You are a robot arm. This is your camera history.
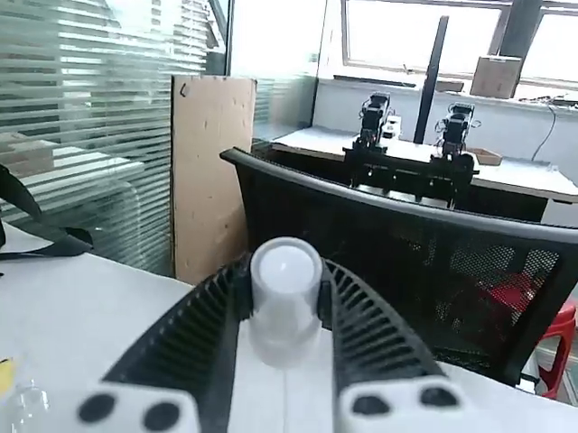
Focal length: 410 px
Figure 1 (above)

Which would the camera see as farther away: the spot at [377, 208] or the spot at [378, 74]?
The spot at [378, 74]
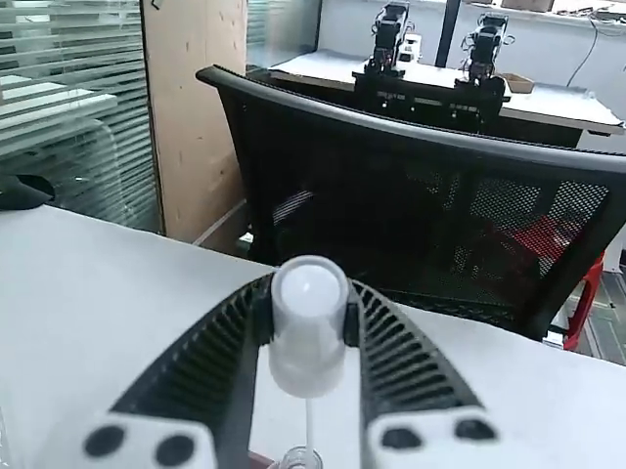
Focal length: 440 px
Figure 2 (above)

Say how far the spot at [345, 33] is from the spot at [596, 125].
Approx. 54.2 inches
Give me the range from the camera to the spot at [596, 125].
Approx. 69.6 inches
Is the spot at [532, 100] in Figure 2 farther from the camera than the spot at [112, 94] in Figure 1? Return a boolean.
True
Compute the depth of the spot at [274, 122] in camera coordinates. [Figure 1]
Approx. 84.2 inches
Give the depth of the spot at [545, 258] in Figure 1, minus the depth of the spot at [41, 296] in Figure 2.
2.7 inches
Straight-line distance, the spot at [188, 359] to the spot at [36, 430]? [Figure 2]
Approx. 11.9 inches
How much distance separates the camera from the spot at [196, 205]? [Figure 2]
Approx. 64.3 inches
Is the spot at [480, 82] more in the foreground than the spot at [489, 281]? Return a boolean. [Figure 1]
False
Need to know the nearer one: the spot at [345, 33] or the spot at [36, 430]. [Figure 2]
The spot at [36, 430]
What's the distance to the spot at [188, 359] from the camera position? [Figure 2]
Approx. 3.7 inches
